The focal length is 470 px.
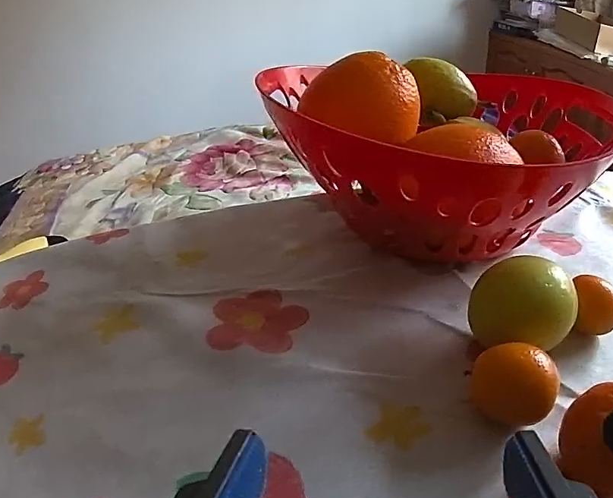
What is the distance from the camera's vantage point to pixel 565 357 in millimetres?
203

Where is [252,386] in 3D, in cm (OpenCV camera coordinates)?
(-2.6, 6.1, 20.5)

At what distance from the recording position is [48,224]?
2.909ft

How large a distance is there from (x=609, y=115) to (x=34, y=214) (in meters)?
1.06

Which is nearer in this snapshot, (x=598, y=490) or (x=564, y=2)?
(x=598, y=490)

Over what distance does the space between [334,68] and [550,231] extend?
0.630ft

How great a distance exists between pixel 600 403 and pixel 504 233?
5.03 inches

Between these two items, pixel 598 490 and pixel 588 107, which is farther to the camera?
pixel 588 107

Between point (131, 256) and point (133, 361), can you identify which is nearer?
point (133, 361)

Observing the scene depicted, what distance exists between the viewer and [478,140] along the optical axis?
246mm

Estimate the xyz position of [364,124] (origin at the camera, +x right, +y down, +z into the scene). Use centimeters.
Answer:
(3.2, -7.4, 26.8)

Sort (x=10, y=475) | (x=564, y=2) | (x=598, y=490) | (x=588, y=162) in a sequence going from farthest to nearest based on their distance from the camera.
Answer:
(x=564, y=2) > (x=588, y=162) > (x=10, y=475) > (x=598, y=490)

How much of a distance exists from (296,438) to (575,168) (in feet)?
0.58

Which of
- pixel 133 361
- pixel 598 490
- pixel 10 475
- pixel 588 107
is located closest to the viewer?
pixel 598 490

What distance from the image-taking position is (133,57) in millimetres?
1785

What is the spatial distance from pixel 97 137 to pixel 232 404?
6.727ft

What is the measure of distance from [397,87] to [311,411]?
0.632ft

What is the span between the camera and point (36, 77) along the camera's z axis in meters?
1.70

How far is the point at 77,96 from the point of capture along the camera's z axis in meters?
1.81

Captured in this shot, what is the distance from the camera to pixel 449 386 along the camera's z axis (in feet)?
0.64

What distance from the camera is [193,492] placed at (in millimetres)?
86

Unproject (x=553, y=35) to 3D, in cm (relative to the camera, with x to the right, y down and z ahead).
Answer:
(96.8, -93.9, 160.6)

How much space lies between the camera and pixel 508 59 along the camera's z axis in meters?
1.90
